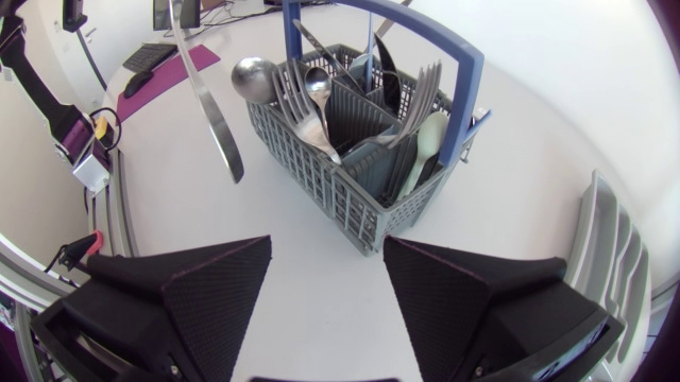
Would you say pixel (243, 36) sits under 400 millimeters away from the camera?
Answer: Nope
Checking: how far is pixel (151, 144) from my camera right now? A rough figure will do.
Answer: 38 centimeters, roughly.
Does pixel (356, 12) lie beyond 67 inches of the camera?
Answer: Nope
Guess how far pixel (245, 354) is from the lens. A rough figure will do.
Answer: Approximately 19 centimeters.
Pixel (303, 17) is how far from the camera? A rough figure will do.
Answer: Estimated at 73 centimeters.
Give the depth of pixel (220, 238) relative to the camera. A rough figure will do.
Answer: Roughly 27 centimeters.
